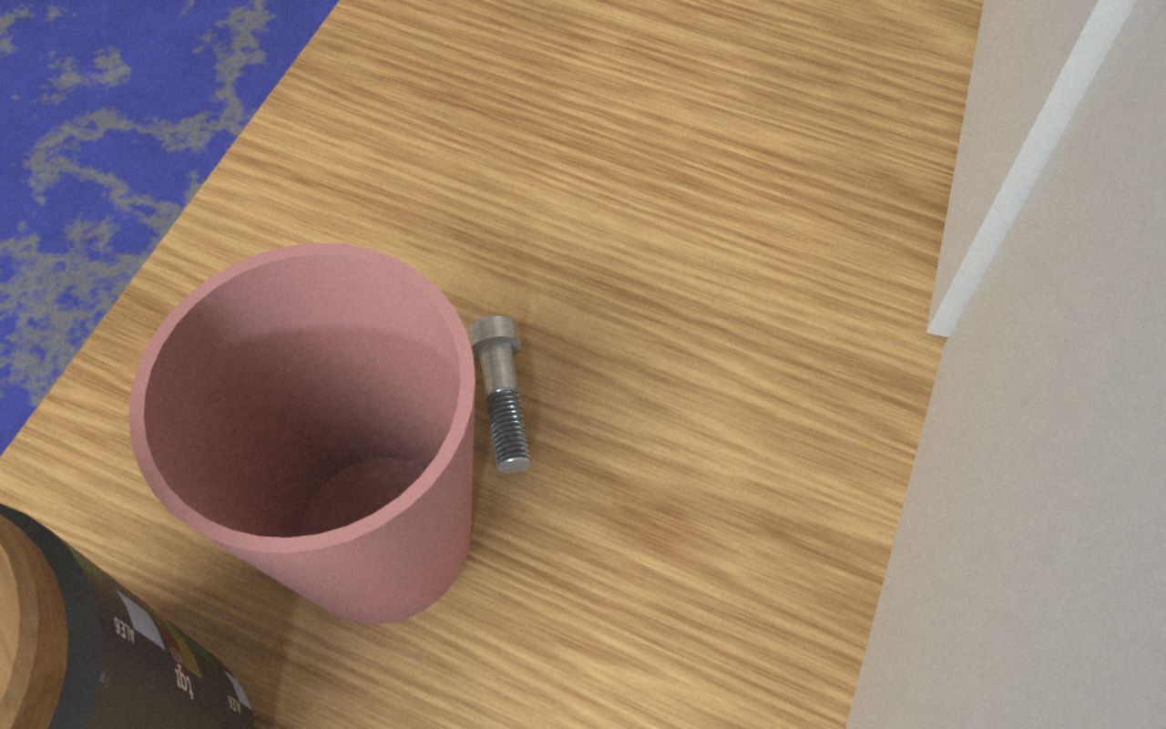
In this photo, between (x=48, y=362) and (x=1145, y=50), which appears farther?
(x=48, y=362)

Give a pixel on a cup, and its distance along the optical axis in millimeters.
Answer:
(317, 426), 295 millimeters

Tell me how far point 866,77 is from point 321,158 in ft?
0.611

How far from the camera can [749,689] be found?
29.0 centimetres

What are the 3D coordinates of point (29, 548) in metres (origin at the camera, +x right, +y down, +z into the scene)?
(-0.092, 0.031, 0.187)

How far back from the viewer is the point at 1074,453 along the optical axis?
0.511 feet

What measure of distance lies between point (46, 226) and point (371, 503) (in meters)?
1.092

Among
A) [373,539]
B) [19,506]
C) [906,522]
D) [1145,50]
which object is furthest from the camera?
[19,506]

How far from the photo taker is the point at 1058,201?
0.227 metres

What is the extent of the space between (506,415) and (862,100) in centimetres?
16.8

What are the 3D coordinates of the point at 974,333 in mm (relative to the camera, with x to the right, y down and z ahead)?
(98, -8, 283)

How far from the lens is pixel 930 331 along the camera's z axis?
0.333 metres

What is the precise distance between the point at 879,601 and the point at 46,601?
0.203 m

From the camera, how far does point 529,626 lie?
298 mm

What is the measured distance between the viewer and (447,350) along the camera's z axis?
244mm

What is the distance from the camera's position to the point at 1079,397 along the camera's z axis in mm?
162

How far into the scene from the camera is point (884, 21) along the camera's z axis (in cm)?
39.5

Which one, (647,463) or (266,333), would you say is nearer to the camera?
(266,333)
